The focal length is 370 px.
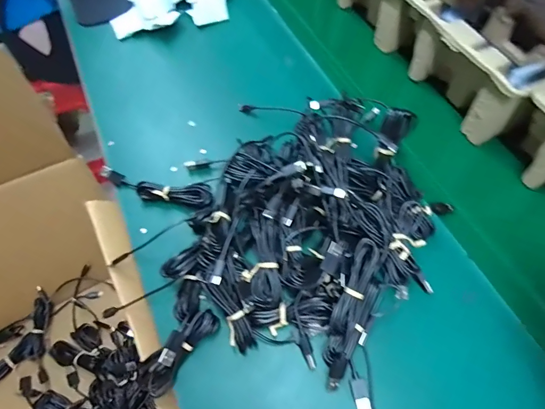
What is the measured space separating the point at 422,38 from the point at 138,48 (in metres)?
0.443

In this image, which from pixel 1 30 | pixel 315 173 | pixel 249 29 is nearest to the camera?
pixel 315 173

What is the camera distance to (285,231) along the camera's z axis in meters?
0.387

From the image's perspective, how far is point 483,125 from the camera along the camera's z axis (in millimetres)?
499

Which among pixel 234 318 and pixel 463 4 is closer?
pixel 234 318

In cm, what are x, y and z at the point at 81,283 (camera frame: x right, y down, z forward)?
(-32.6, 13.5, 62.7)

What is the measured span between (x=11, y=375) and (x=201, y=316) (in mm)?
423

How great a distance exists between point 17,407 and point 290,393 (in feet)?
1.573

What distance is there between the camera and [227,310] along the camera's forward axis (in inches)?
14.27

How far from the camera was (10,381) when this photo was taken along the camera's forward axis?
1.878 feet

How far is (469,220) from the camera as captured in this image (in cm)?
55.7

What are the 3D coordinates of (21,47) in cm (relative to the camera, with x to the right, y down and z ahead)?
(-58.2, -36.3, 85.2)

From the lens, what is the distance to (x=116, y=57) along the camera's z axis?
0.597m

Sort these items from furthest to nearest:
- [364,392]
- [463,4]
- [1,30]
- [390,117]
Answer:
[1,30]
[463,4]
[390,117]
[364,392]

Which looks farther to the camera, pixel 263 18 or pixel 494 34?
pixel 263 18

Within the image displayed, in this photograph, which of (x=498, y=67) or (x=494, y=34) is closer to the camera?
(x=498, y=67)

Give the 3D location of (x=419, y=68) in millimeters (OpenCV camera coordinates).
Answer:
(225, -207, 562)

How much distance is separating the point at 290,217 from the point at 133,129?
0.288 metres

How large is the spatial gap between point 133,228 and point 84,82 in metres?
0.277

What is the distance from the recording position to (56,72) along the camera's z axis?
90.2cm

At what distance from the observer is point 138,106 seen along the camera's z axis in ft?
1.817

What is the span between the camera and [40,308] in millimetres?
593

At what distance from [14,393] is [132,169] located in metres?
0.404
